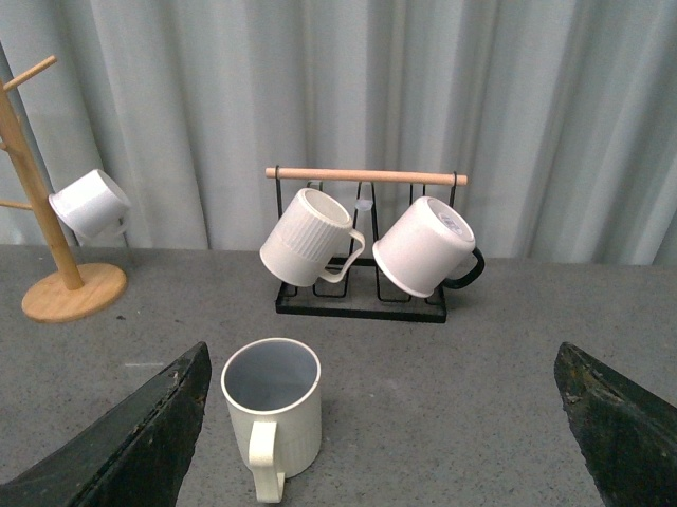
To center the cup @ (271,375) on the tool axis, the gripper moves 7.3 cm to the left and 22.3 cm down.
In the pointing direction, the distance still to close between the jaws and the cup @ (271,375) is 21.0 cm.
